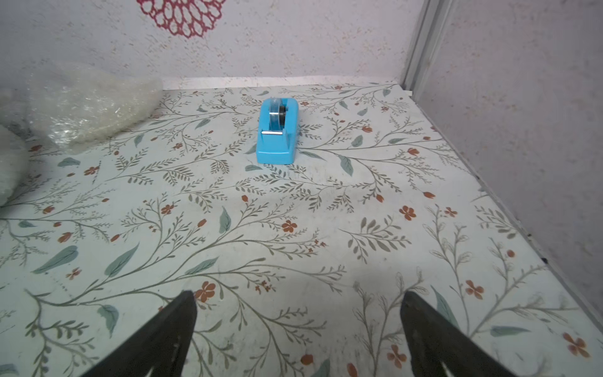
### How far is the bubble wrap located at (84,104) from me, looking through this camera (mm)? Reply in plain English.
The z-distance from the camera to the bubble wrap located at (84,104) is 301 mm.

### how far left-right is the blue tape dispenser located at (277,132) relative to the hand
Give it in mm. Reply in plain English.
To be in line with the blue tape dispenser located at (277,132), the fingertips should slide 29 mm left.

### do i go right to grab the bubble wrap located at (84,104)? Write 1 for yes and 0 for no.
0

